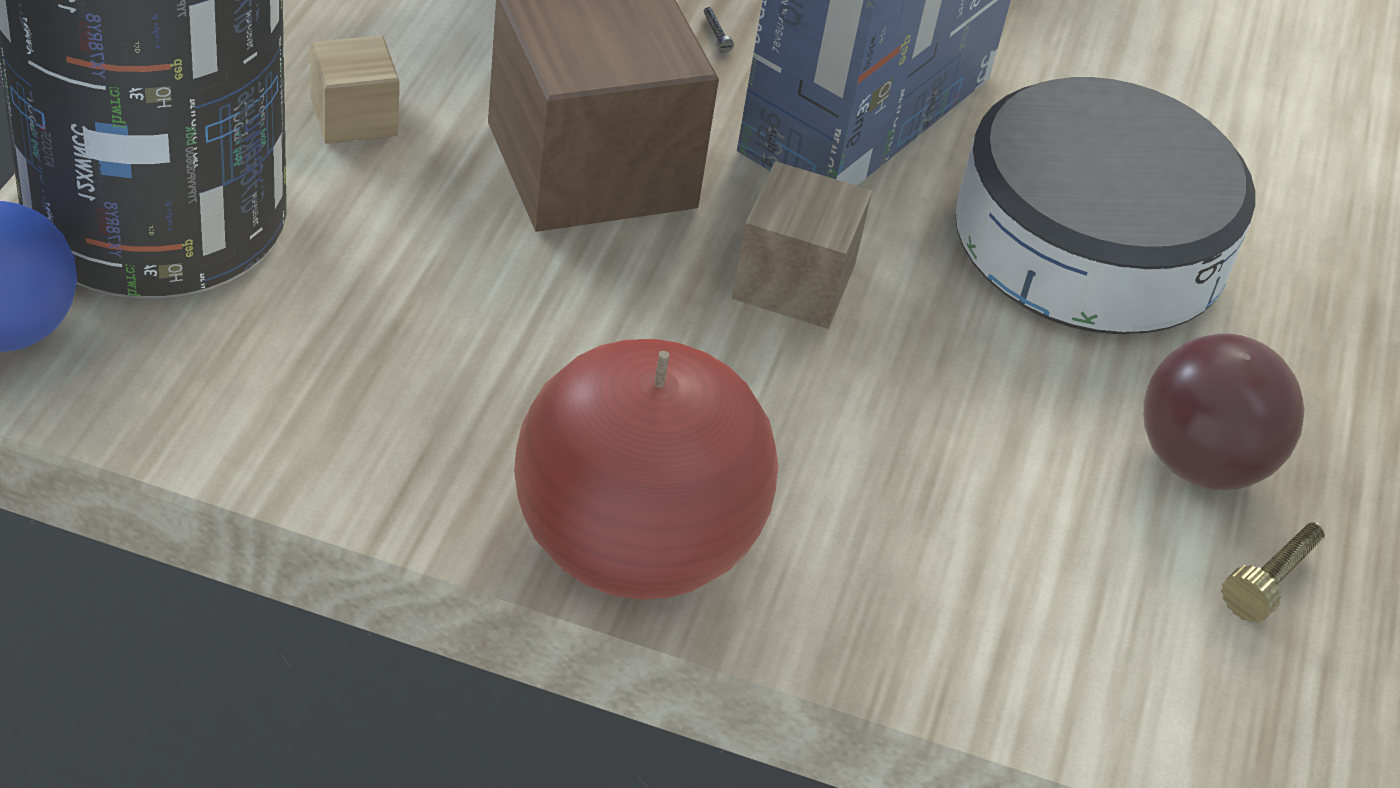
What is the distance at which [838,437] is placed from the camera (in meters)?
0.606

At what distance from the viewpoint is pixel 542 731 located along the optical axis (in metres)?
1.447

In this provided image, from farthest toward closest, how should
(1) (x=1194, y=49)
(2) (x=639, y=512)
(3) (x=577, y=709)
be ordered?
(3) (x=577, y=709)
(1) (x=1194, y=49)
(2) (x=639, y=512)

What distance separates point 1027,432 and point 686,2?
0.210m

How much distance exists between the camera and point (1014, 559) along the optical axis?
583mm

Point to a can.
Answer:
(1104,205)

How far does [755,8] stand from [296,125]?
165 mm

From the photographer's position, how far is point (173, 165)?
1.881ft

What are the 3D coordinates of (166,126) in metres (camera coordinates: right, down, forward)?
(-0.137, -0.069, 0.563)

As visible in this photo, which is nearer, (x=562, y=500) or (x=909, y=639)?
(x=562, y=500)

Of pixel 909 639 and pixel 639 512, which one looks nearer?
pixel 639 512

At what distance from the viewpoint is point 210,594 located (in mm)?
1491

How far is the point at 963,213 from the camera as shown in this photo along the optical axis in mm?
659

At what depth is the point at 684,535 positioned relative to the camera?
52.1 cm

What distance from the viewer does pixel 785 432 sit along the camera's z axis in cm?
60.5

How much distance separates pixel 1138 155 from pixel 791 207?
0.358ft

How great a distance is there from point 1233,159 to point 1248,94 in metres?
0.092

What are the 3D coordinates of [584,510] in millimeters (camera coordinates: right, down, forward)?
(-27, 28, 520)
